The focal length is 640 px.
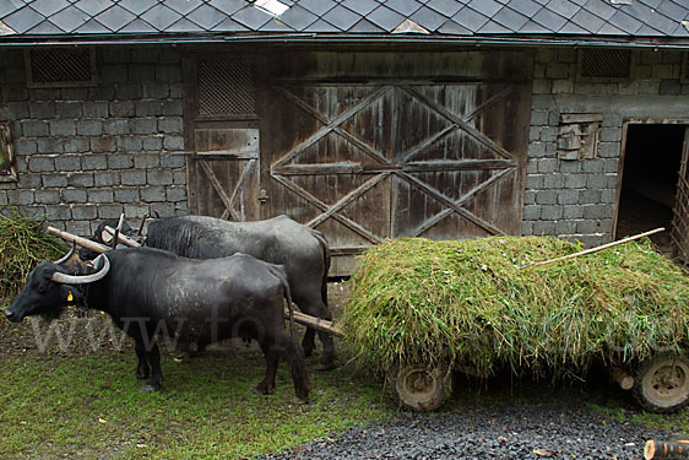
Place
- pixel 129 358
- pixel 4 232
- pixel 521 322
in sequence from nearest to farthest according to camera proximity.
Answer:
pixel 521 322 < pixel 129 358 < pixel 4 232

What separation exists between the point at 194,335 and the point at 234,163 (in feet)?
10.7

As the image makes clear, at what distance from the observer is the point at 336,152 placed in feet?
27.7

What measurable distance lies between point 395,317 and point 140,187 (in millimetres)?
4529

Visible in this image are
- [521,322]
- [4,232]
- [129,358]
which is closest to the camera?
[521,322]

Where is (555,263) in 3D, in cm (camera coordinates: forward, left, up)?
(564, -188, -29)

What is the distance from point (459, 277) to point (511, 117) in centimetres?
402

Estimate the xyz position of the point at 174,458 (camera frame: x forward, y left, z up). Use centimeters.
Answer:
(487, 130, -174)

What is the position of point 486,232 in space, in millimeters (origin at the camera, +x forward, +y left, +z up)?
(8973, -2001, -35)

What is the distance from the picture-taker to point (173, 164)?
8207mm

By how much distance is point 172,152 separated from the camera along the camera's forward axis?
818cm

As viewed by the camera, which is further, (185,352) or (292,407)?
(185,352)

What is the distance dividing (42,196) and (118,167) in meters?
1.03

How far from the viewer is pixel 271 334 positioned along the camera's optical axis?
219 inches

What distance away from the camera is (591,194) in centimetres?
899

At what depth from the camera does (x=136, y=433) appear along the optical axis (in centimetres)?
524

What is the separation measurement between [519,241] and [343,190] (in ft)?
9.56

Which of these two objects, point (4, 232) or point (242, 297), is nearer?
point (242, 297)

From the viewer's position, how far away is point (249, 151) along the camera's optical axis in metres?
8.28

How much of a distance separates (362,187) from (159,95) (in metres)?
2.84

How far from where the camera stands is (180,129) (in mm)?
8118

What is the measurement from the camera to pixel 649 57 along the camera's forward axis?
8672 mm

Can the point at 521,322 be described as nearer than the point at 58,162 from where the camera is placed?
Yes
